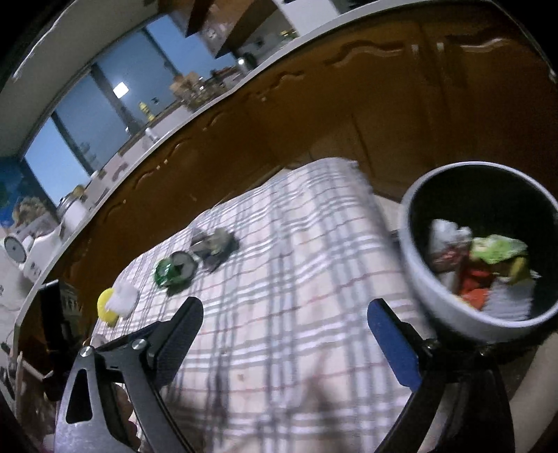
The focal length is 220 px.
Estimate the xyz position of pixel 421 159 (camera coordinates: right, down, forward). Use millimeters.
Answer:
(443, -257, 549)

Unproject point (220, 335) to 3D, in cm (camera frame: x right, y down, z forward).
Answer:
(-7.2, 11.1, 22.4)

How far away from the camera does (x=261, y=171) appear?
4.977ft

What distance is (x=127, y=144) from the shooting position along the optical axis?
1.317 metres

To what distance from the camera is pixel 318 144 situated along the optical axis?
976 mm

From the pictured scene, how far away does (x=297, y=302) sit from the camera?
0.661 feet

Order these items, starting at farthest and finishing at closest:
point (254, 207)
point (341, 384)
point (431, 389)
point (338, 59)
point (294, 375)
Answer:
point (338, 59)
point (254, 207)
point (294, 375)
point (341, 384)
point (431, 389)

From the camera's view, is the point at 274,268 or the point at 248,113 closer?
the point at 274,268

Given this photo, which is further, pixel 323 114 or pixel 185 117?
pixel 185 117

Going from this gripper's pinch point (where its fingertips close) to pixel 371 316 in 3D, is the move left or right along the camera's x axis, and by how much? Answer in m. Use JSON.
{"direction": "right", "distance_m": 0.046}

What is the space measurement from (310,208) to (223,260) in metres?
0.153

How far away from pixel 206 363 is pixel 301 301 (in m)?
0.133

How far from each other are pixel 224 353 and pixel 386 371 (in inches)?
6.47

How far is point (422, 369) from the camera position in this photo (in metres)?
0.055

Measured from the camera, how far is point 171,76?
130.5 cm

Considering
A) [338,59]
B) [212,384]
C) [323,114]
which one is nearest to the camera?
[212,384]

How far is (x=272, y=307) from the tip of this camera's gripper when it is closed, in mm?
93

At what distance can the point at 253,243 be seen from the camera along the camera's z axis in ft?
1.013

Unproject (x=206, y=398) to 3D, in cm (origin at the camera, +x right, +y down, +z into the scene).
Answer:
(-8.0, 16.6, 16.9)

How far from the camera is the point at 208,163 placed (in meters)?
1.311

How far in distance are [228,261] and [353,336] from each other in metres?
0.217

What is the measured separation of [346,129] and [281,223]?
2.127ft

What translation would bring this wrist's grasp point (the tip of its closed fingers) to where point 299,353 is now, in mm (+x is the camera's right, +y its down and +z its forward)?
(13, 59, 32)

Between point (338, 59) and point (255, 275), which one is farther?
point (338, 59)

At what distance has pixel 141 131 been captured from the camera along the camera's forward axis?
4.380ft

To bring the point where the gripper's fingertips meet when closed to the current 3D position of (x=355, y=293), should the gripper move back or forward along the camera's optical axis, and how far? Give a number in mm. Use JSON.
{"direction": "forward", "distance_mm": 40}

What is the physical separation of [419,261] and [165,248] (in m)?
0.569
